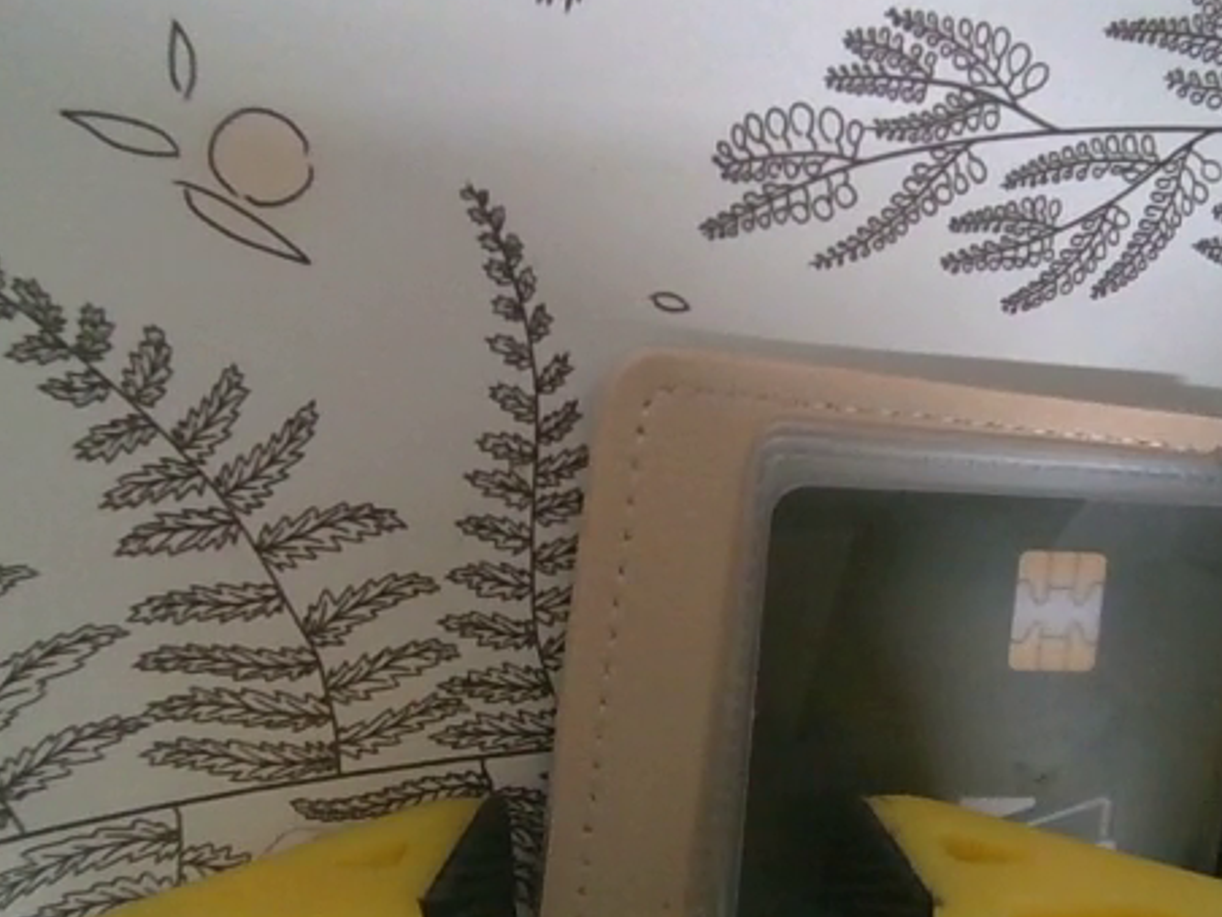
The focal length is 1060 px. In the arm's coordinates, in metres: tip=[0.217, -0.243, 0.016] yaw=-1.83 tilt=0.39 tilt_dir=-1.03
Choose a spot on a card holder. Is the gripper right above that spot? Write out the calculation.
Card holder: pixel (650, 618)
Where the gripper would land: (689, 837)
Offset right in the picture ≈ -0.003 m
Offset up in the picture ≈ 0.021 m
Picture right, in the arm's axes = (cos(yaw), sin(yaw)) = (cos(-1.83), sin(-1.83)) = (-0.256, -0.967)
Picture up, in the arm's axes = (-sin(yaw), cos(yaw)) = (0.967, -0.256)
Move = offset right × picture right + offset up × picture up = -0.003 × (-0.256, -0.967) + 0.021 × (0.967, -0.256) = (0.021, -0.002) m
Goal = tip + move = (0.217, -0.243) + (0.021, -0.002) = (0.238, -0.245) m
Length of the move = √(0.021² + (-0.002)²) = 0.021 m
Lined up (within 0.02 m)? 0.021 ≥ 0.02, so no
